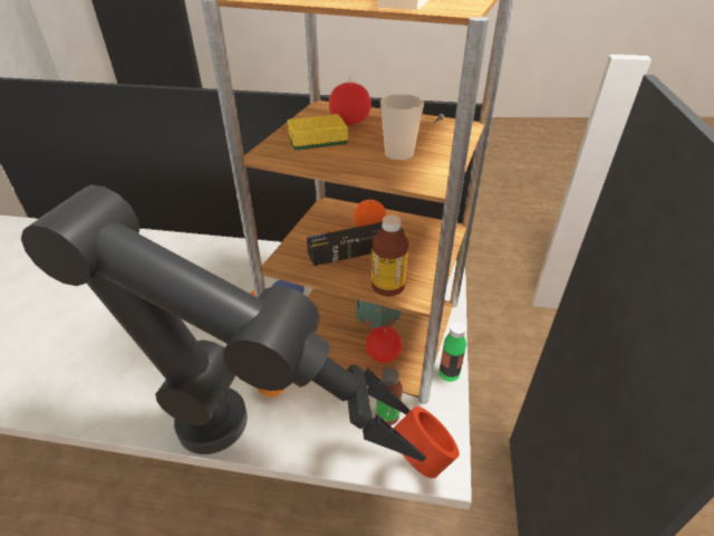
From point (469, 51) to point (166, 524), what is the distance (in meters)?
1.69

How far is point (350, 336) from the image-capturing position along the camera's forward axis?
1062 mm

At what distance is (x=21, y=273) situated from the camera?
4.112ft

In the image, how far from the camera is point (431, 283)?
860mm

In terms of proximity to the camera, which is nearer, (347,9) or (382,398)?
(347,9)

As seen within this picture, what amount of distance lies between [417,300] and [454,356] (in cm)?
17.7

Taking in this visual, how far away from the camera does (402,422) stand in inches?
29.12

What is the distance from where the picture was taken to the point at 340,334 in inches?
42.04

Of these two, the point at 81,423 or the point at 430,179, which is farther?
the point at 81,423

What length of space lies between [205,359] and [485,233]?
236.8 centimetres

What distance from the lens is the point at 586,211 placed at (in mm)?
2007

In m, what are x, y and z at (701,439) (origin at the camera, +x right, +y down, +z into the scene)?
(0.480, 0.239, 0.654)

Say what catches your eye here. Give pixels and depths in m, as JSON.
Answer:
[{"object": "box", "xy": [343, 243], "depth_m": 0.890}, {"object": "bottle", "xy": [389, 258], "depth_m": 0.779}, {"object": "sponge", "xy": [317, 132], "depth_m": 0.766}]

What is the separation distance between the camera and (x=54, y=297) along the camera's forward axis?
3.863 feet

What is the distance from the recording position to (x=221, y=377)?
0.80 m

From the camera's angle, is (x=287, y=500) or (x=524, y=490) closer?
(x=524, y=490)

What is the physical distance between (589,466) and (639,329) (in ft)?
1.18

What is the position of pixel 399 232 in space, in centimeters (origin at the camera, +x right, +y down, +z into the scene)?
(7.1, -5.8, 77.4)
